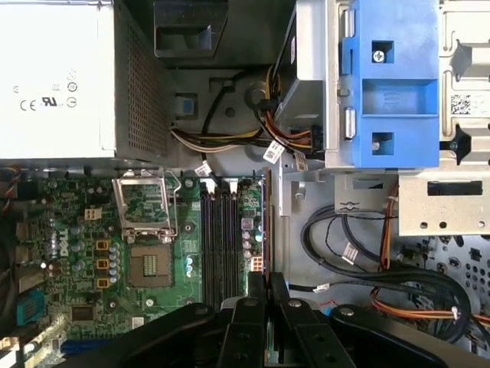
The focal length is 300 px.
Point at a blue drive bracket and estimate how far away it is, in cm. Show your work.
Position in the image: (390, 55)
Edge pixels: (350, 84), (438, 83)
Span in the image = √((438 − 350)² + (84 − 83)²) = 88 px
Actual span ≈ 4.1 cm
Distance from the camera = focal length × actual span ÷ span in the image = 300 × 4.1 ÷ 88 = 14.0 cm
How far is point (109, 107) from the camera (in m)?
0.150
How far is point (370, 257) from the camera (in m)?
0.279
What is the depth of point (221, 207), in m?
0.288
